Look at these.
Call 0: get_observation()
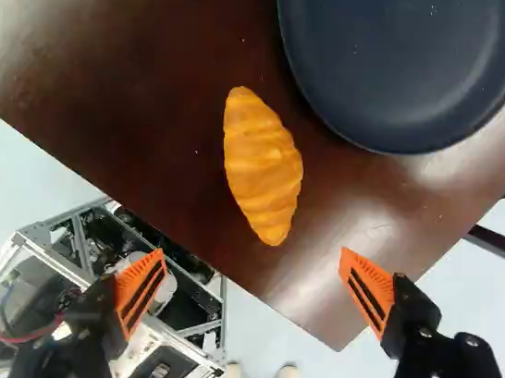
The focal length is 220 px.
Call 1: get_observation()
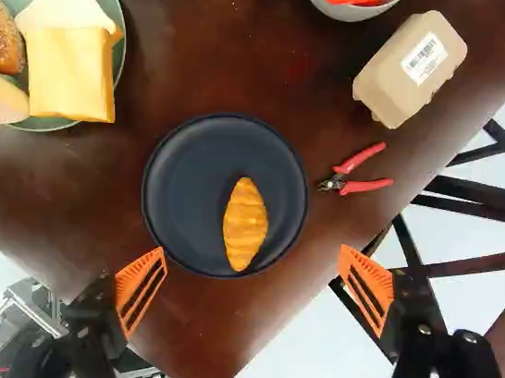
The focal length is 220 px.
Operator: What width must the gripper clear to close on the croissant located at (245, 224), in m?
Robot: I'd estimate 0.067 metres.
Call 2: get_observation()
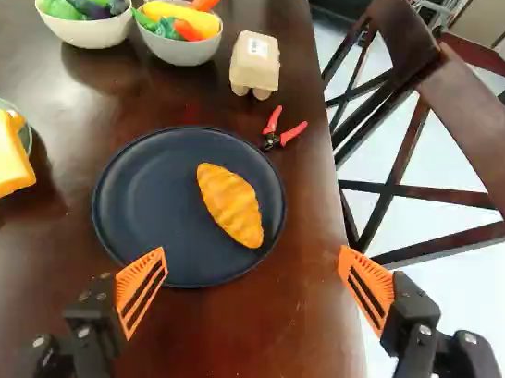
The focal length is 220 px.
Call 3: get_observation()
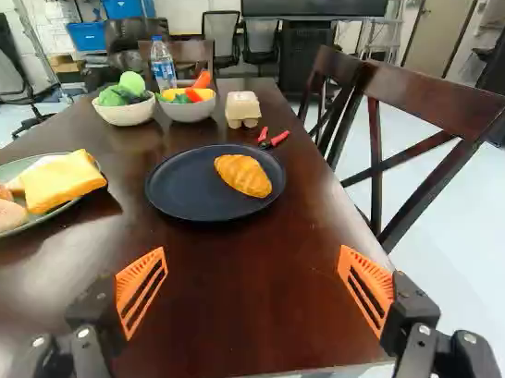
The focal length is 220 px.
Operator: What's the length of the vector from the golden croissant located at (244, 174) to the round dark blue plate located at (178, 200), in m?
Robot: 0.123 metres or so.
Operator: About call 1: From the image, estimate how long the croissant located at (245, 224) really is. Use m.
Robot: Around 0.142 metres long.
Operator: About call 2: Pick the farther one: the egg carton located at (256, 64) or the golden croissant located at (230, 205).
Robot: Looks like the egg carton.
